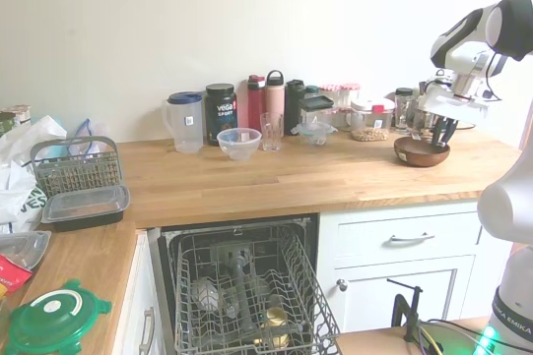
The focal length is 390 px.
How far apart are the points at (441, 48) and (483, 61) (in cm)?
10.8
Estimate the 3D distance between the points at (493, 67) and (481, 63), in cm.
2.9
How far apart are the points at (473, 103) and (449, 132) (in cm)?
10.2
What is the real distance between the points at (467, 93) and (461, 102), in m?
0.040
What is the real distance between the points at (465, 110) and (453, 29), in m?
0.295
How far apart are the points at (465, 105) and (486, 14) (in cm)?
36.4
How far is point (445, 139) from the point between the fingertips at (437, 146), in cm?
3.1
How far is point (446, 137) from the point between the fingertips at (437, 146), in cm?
3.7
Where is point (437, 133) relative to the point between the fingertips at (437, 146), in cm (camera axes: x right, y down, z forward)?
-0.9, -3.9, -1.7
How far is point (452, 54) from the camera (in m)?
1.026
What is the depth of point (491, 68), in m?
1.008
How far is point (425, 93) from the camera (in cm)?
116.5
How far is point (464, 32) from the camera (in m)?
0.906
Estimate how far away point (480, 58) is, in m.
1.009
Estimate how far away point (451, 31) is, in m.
0.978
